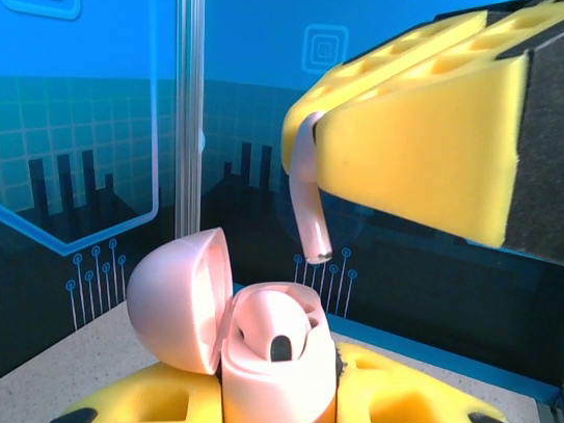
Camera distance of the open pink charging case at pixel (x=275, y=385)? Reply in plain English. The camera sees the open pink charging case at pixel (x=275, y=385) at a depth of 6.1 centimeters.
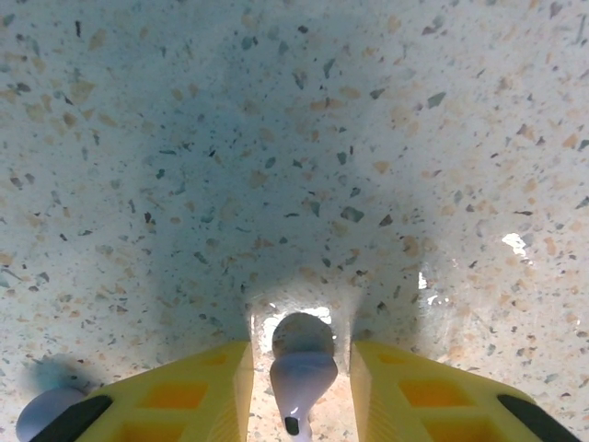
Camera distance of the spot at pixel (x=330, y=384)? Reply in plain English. The camera sees the spot at pixel (x=330, y=384) at a depth of 8.8 centimeters.
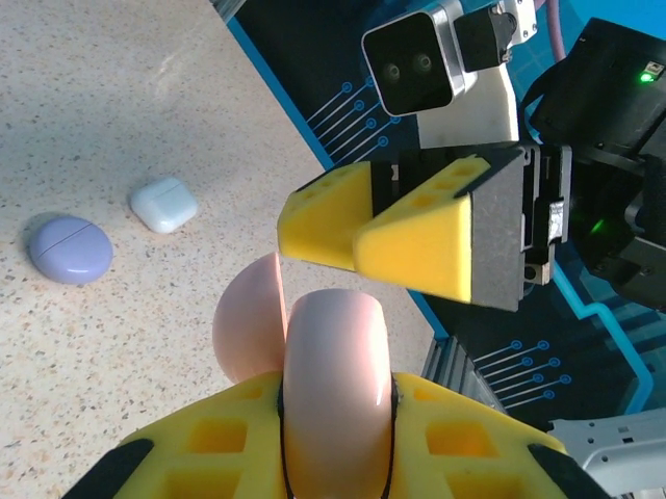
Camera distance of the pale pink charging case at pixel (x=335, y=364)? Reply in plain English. The camera sees the pale pink charging case at pixel (x=335, y=364) at a depth of 6.8 centimeters.
